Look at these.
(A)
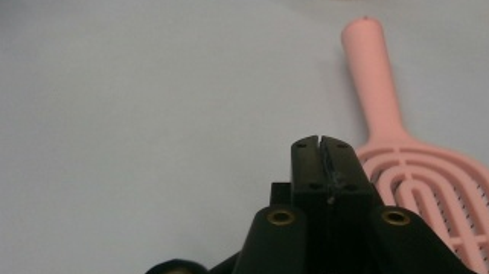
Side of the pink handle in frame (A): right.
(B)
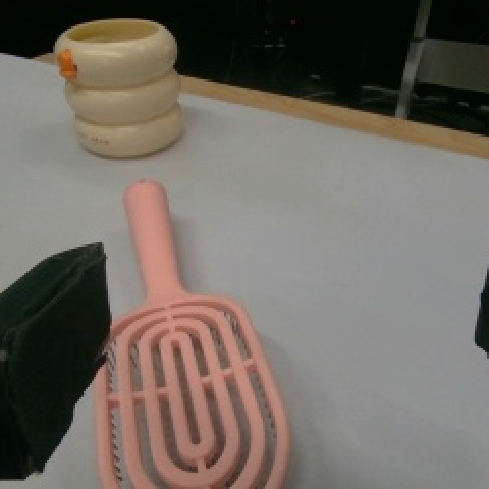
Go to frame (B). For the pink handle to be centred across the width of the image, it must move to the right.
